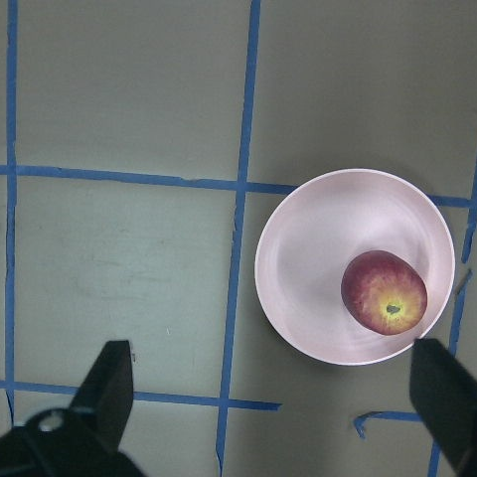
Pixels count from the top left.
is the bowl over 0.07m wide
True or false? True
need width of the apple
Report lengths in m. 0.073m
what depth is the bowl at
Report lengths in m. 0.431m
